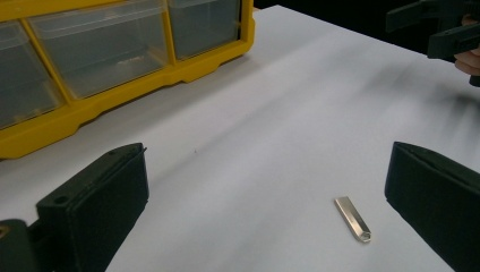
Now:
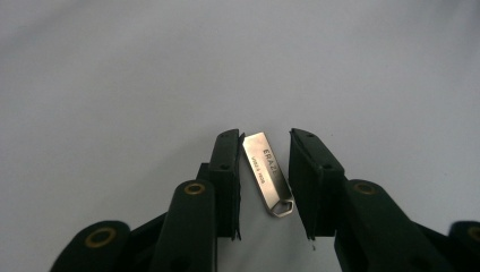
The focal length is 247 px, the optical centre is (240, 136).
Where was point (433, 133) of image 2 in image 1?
hidden
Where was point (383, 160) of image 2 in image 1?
hidden
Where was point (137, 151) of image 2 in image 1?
[279, 200]
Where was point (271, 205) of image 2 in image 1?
[359, 235]
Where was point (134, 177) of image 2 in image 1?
[280, 214]
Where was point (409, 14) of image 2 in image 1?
[423, 134]
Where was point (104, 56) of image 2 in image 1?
[254, 152]
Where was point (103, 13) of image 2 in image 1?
[250, 130]
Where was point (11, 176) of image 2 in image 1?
[220, 207]
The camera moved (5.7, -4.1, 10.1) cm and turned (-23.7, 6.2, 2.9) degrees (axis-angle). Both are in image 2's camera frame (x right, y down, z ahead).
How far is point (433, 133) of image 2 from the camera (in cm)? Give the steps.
Match in image 1: hidden, so can't triangulate
Depth ≈ 13.3 cm
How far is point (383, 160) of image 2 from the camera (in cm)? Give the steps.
Match in image 1: hidden, so can't triangulate
Depth ≈ 12.3 cm
